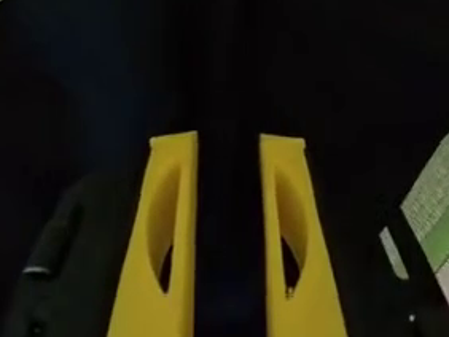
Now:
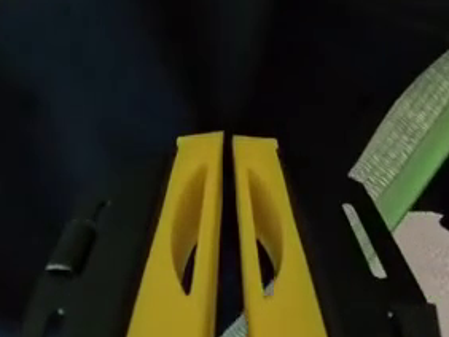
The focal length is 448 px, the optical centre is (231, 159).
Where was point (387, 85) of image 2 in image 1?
[439, 118]
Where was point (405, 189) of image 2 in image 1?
[448, 231]
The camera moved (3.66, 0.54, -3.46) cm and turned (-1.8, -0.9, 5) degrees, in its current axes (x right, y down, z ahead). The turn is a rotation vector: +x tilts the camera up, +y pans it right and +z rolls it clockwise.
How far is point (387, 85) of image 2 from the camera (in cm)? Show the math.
Match in image 1: (439, 118)
Lens distortion: too large to triangulate
Depth by eye ≈ 38.4 cm
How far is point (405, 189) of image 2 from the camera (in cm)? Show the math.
Match in image 1: (448, 231)
Lens distortion: too large to triangulate
Depth by eye ≈ 36.3 cm
